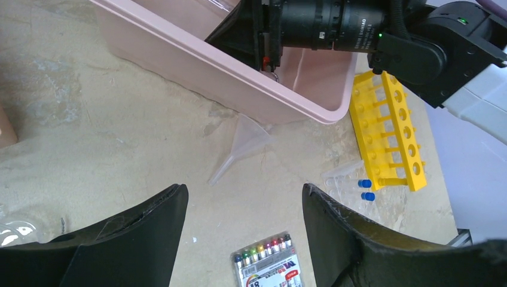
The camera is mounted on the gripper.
1. Is it a move to the right to line the TCP up with the pink organizer at column 155, row 30? Answer in JSON.
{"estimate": false}
2. How far should the end effector advance along its axis to be level with the translucent funnel at column 252, row 137? [centimeters] Answer in JSON.
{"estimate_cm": 19.4}
3. How much more must the gripper move forward for its fingers to be level with the pink organizer at column 155, row 30? [centimeters] Answer in JSON.
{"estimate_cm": 12.5}
